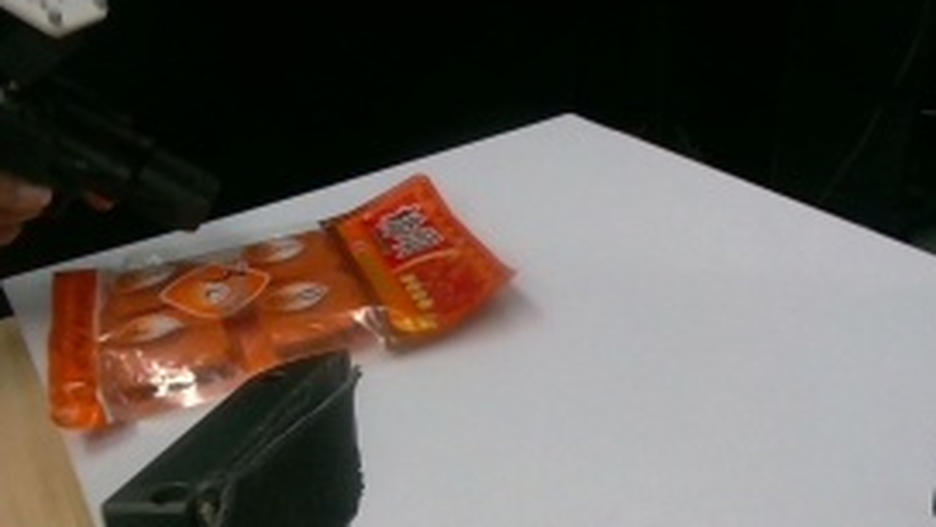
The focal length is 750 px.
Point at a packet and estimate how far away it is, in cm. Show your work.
Pixel: (170, 325)
Endpoints: (48, 359), (480, 243)
Size in pixels = sqrt((480 - 48)^2 + (359 - 243)^2) = 447 px
Real size ≈ 25.5 cm
Distance = focal length * real size / size in pixels = 750 * 25.5 / 447 = 42.8 cm
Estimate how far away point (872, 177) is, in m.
1.645
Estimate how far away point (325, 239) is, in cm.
51.5
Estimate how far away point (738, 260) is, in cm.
51.1
